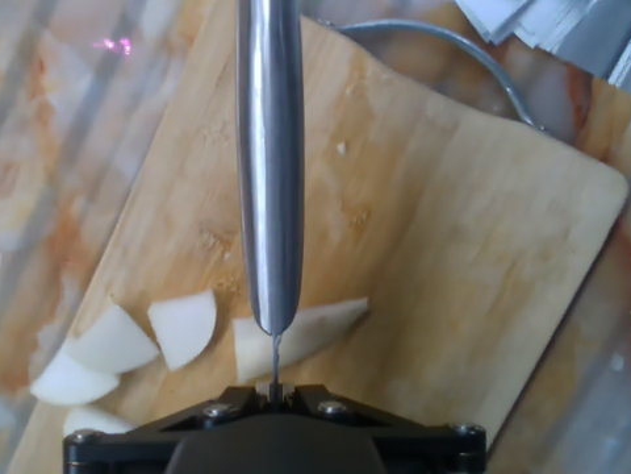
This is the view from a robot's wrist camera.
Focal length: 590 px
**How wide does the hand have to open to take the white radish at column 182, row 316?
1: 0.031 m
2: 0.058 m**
1

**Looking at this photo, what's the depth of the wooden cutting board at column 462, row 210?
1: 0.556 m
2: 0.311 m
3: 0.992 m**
2

